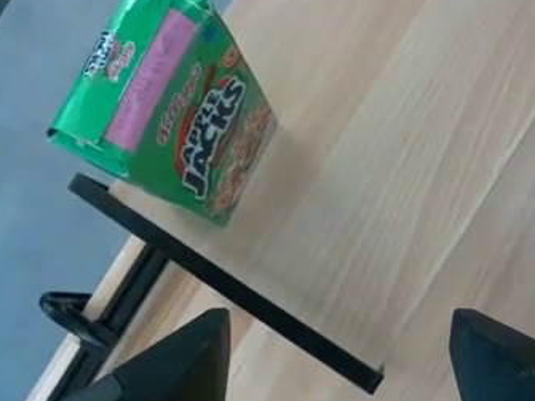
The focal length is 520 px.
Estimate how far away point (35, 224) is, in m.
1.490
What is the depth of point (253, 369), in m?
0.440
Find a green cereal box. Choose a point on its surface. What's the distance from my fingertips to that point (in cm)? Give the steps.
Where the fingertips would meet: pixel (348, 334), depth ≈ 11.0 cm
Green cereal box: pixel (163, 119), depth ≈ 20.1 cm
Ahead = object depth - fingertip depth = 20.1 - 11.0 = 9.1 cm
Right of the fingertips ≈ -6.3 cm
Down from the fingertips ≈ -6.8 cm
Distance = sqrt(ahead^2 + right^2 + down^2) = sqrt(9.1^2 + (-6.3)^2 + (-6.8)^2) = 13.0 cm
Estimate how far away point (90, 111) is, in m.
0.188
